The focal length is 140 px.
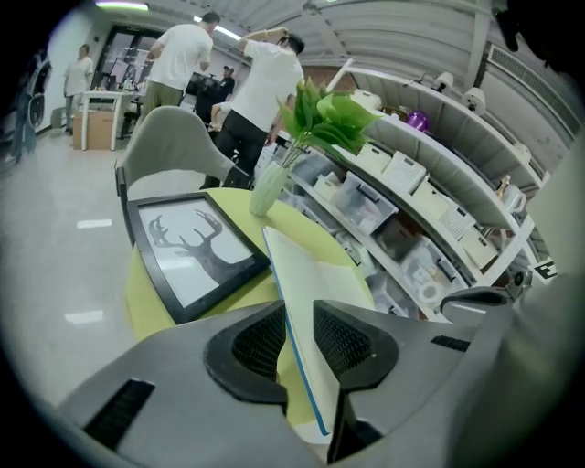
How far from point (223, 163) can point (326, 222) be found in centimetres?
84.8

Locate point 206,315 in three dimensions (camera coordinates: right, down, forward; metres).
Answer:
(-0.099, 0.090, 0.122)

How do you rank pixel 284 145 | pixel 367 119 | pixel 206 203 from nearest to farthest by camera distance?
pixel 367 119
pixel 206 203
pixel 284 145

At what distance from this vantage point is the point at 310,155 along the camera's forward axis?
1160 mm

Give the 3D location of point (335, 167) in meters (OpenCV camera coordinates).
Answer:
(0.336, -0.582, 1.130)

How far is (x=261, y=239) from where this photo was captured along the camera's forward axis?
0.872ft

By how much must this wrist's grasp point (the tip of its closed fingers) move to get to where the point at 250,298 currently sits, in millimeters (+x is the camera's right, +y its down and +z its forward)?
(-69, 33, 58)

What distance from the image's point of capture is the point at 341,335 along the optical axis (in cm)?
7.7

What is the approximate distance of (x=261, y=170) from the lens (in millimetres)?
1832

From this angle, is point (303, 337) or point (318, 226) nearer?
point (303, 337)

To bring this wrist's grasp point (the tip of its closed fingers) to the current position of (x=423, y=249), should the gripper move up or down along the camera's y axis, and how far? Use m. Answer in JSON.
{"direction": "down", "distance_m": 0.050}

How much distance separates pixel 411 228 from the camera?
1.185 meters

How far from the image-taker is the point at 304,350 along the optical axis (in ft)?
0.320

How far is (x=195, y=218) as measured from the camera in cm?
19.8

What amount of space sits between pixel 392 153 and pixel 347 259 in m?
1.537

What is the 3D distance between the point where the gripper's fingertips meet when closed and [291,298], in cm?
1.8

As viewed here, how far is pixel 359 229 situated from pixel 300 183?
69.9 centimetres

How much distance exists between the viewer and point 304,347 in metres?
0.099

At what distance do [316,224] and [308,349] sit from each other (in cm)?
41.5

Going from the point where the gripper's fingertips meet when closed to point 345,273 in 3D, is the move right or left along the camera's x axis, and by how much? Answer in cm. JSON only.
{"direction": "right", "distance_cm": 11.3}

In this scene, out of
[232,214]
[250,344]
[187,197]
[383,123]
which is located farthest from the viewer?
[383,123]

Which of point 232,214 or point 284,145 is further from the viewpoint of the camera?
point 284,145

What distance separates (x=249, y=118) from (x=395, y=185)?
116.3 cm

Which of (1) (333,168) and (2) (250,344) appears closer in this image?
(2) (250,344)

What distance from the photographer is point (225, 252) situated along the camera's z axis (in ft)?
0.617

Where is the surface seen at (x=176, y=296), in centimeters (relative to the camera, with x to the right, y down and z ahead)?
(-12.2, 6.4, 10.7)

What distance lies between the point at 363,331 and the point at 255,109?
4.213 ft
